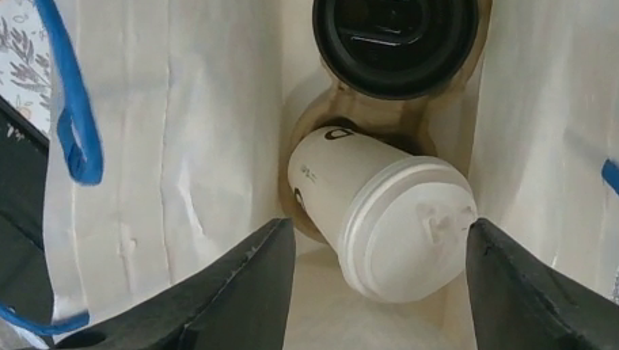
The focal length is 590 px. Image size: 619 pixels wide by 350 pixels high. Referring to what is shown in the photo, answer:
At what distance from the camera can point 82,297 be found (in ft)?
0.822

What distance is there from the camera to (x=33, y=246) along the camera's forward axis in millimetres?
504

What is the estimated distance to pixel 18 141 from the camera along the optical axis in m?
0.497

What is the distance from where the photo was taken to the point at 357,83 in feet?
1.054

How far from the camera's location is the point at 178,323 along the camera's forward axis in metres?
0.083

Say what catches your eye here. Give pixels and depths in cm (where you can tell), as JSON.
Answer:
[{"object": "black-lidded cup", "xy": [398, 16], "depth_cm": 30.7}, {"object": "white-lidded cup", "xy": [398, 223]}]

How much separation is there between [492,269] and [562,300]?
0.025m

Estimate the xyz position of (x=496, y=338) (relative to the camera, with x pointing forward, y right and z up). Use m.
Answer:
(0.106, 0.034, -0.030)

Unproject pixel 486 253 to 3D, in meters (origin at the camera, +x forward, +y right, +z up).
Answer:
(0.117, 0.036, -0.016)

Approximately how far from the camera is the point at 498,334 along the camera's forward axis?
0.104 meters

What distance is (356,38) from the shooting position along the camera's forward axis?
314 mm

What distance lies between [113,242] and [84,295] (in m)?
0.023

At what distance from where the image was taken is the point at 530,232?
0.252 meters
